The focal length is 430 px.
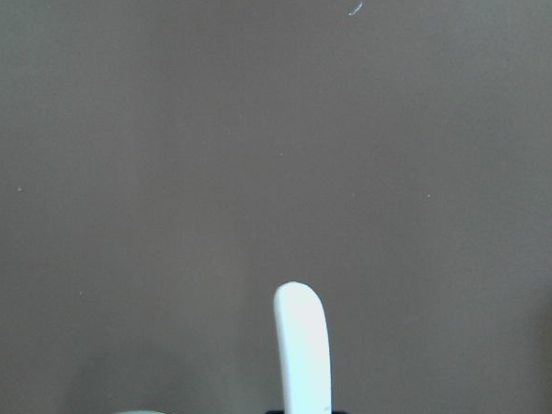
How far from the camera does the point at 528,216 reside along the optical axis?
0.246m

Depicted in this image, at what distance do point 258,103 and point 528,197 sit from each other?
6.75 inches

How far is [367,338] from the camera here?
26.5 centimetres

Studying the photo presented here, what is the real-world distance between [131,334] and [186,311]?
0.150 feet

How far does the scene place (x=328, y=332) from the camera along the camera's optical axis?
0.889 ft

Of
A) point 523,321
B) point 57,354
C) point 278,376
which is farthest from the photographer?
point 57,354

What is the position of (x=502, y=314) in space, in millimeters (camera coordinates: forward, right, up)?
(247, 127, -61)

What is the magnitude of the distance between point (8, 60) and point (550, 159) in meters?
0.389

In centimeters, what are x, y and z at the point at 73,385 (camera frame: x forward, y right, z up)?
(31.4, -14.6, -12.9)

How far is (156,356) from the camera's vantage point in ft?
0.979

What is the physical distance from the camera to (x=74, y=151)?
12.65 inches

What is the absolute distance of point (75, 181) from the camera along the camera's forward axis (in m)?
0.320

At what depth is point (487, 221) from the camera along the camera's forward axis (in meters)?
0.251

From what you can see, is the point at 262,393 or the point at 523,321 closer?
the point at 523,321

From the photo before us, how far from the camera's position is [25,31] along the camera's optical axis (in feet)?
1.106

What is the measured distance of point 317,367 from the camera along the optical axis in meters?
0.133

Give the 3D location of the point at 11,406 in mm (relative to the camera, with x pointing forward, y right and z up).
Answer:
(326, -199, -151)

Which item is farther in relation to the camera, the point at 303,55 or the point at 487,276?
the point at 303,55

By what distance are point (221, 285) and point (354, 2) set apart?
7.95 inches

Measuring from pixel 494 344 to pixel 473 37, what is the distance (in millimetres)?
178

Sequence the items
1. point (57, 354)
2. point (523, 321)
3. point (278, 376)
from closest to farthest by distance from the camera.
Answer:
point (523, 321) < point (278, 376) < point (57, 354)

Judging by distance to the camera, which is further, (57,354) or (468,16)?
(57,354)

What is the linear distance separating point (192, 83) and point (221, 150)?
5.3 centimetres
